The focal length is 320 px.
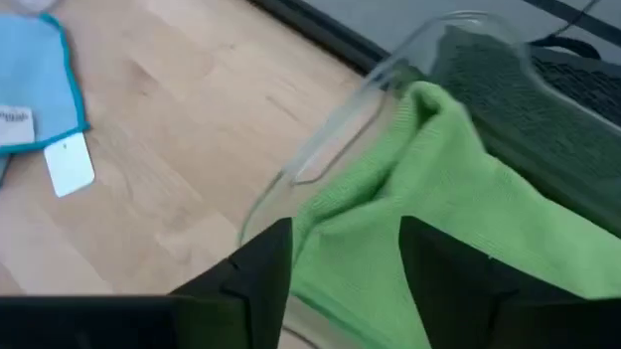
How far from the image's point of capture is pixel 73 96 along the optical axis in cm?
29.3

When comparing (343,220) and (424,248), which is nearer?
(424,248)

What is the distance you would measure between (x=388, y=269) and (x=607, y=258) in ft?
0.40

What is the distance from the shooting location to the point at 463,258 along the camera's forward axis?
0.07 meters

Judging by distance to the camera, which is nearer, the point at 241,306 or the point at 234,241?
the point at 241,306

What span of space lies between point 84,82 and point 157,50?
7.4cm

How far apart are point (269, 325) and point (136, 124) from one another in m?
0.26

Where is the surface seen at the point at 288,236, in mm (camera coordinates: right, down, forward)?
(-6, 18, 92)

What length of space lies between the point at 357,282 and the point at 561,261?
4.43 inches

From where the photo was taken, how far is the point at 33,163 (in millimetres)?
279

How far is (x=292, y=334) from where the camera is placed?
21.5 centimetres

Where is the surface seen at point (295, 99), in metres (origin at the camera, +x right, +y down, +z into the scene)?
(-0.012, -0.062, 0.269)

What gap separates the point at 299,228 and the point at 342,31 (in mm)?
184

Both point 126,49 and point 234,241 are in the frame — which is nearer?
point 234,241

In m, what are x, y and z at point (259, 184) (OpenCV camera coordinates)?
(-0.039, 0.008, 0.250)

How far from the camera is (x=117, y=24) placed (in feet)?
1.05

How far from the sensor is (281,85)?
0.28m

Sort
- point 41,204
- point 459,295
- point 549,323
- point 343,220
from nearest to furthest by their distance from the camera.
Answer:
1. point 549,323
2. point 459,295
3. point 343,220
4. point 41,204

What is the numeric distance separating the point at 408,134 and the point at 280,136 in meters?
0.11

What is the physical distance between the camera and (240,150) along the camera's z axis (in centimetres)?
26.1

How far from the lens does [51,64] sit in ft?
1.00

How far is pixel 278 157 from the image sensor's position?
255mm

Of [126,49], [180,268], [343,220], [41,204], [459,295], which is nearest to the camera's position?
[459,295]
